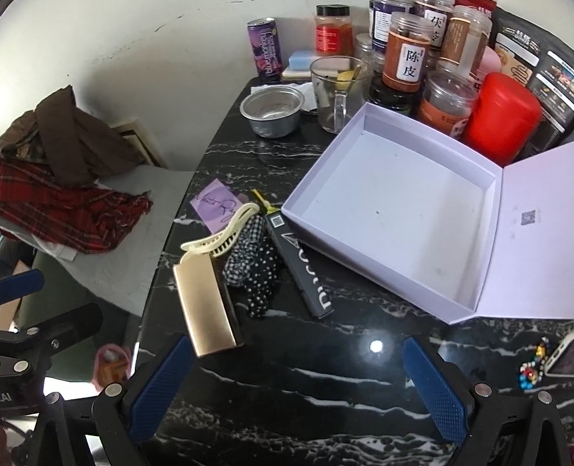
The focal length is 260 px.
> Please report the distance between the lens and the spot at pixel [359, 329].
It's roughly 248 mm from the lens.
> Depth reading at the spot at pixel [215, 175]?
Its depth is about 374 mm.
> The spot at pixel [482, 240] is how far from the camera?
Depth: 242 mm.
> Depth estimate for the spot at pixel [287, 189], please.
The camera is 342 mm from the spot at pixel [287, 189].
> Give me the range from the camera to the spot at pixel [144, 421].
I'd say 57 mm.
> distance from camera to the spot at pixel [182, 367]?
Depth: 93 mm.
